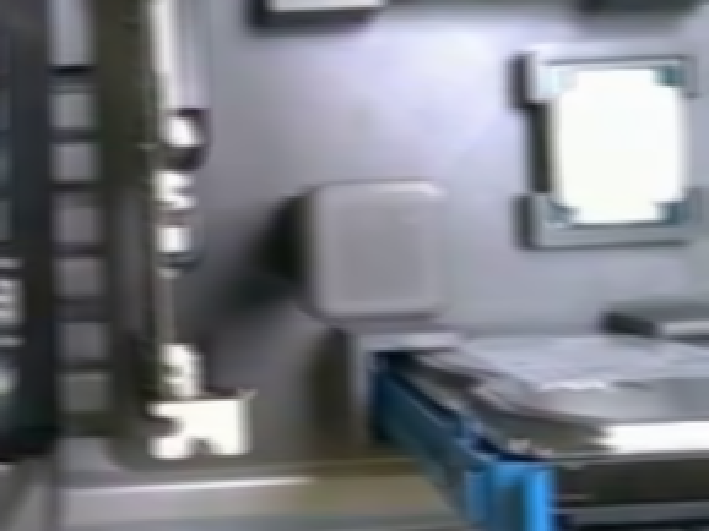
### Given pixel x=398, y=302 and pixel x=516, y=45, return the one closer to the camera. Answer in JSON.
{"answer": "pixel x=398, y=302"}

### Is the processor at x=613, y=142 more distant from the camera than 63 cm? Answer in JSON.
{"answer": false}

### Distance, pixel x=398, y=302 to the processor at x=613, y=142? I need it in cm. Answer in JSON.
{"answer_cm": 16.1}

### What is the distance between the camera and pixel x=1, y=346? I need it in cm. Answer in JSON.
{"answer_cm": 31.0}

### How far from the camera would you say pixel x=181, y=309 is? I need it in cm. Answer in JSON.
{"answer_cm": 34.2}

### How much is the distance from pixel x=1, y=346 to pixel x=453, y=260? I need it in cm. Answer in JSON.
{"answer_cm": 15.2}

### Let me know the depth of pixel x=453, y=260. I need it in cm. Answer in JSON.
{"answer_cm": 35.7}

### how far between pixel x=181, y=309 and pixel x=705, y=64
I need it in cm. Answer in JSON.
{"answer_cm": 19.4}

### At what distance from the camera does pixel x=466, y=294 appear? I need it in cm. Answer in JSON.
{"answer_cm": 35.8}

